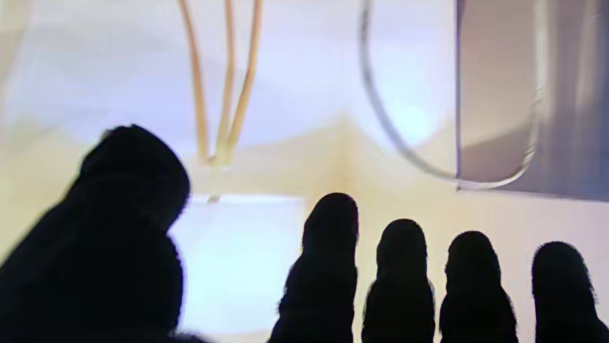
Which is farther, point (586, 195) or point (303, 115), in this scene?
point (303, 115)

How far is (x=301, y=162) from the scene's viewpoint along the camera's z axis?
0.579 meters

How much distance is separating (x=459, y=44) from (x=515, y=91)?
9.0 cm

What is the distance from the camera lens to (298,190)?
0.578 meters

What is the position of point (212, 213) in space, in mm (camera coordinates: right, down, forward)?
(-122, 59, 603)

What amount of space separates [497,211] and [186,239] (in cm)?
42.2

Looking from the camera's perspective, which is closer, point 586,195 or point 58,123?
point 586,195

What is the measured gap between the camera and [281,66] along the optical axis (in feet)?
1.913

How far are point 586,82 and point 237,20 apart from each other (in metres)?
0.455

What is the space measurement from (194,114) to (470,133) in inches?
14.94

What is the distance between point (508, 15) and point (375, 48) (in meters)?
0.166

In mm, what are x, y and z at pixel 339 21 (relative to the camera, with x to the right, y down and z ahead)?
(48, -192, 553)

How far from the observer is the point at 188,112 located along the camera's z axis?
2.060 feet

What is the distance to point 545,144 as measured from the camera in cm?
47.3

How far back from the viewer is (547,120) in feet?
1.545

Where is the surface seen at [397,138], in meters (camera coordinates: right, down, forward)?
(0.123, -0.044, 0.537)

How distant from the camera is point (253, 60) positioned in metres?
0.597

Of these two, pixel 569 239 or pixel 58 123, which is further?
pixel 58 123

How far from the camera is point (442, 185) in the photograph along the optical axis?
1.703ft

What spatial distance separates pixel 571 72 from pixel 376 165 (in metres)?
0.263

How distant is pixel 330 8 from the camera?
1.823 ft
